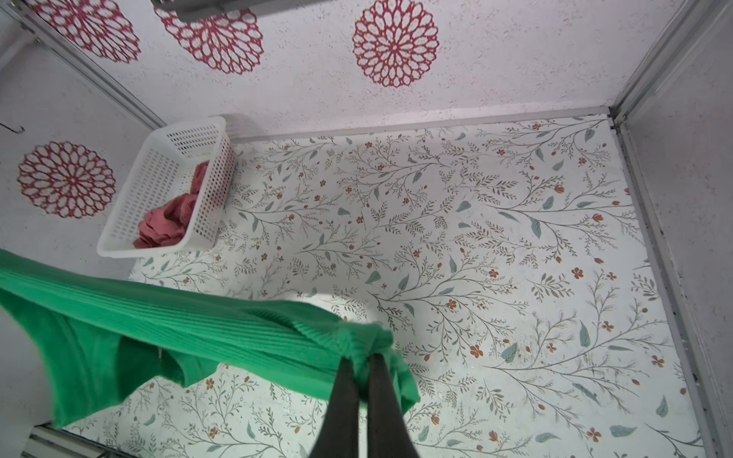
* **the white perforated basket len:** 36cm
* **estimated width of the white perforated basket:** 25cm
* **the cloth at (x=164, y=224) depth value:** 59cm
